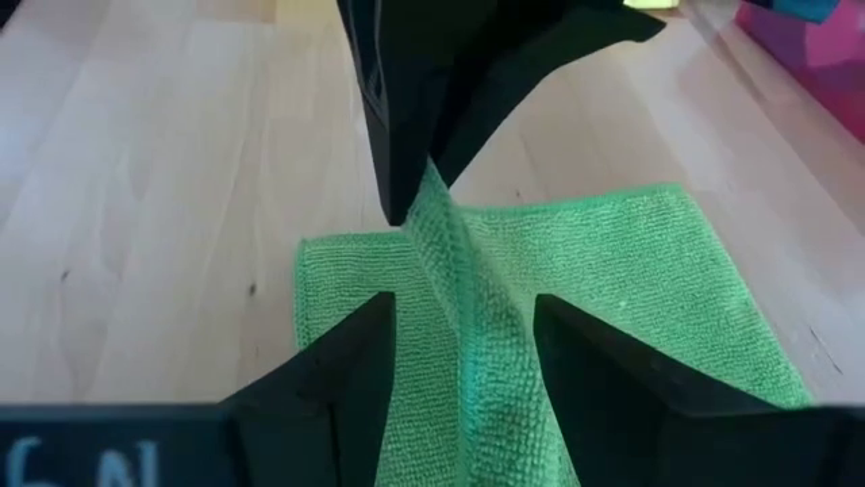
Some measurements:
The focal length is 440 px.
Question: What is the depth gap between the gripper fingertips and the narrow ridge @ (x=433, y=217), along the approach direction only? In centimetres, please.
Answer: 2.2 centimetres

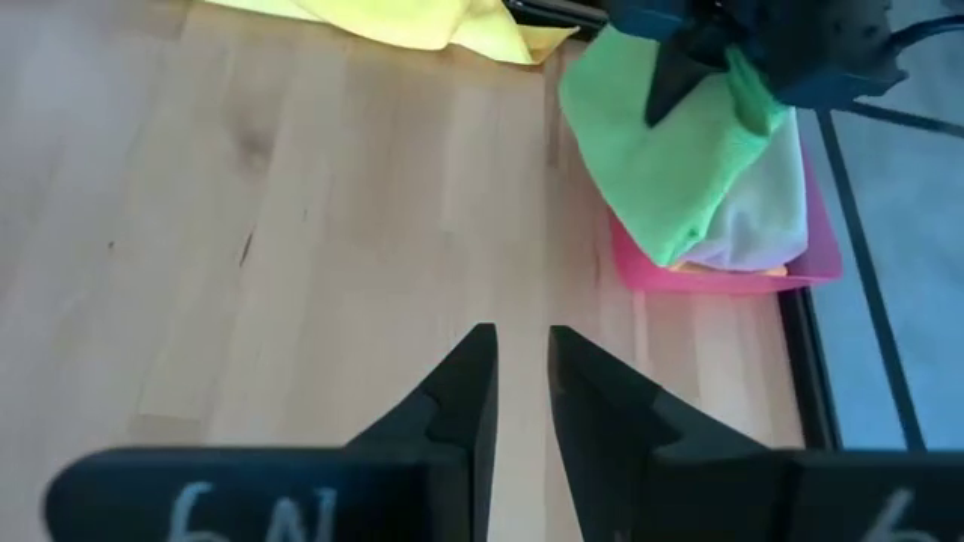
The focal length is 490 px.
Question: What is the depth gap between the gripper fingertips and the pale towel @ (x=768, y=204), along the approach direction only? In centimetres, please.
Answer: 31.6 centimetres

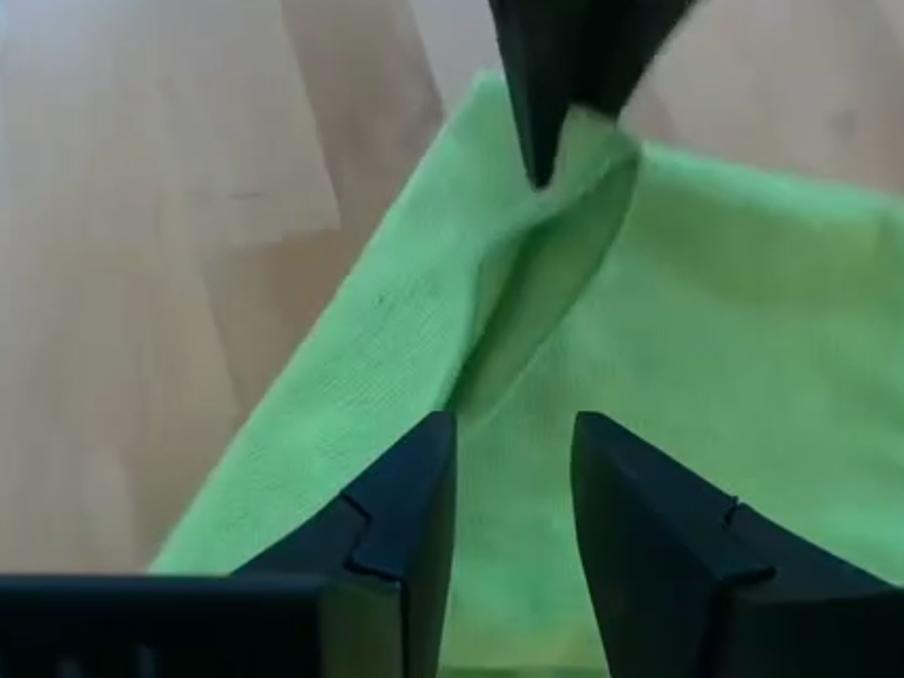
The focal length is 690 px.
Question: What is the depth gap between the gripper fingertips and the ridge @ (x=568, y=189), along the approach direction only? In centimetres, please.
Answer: 8.6 centimetres

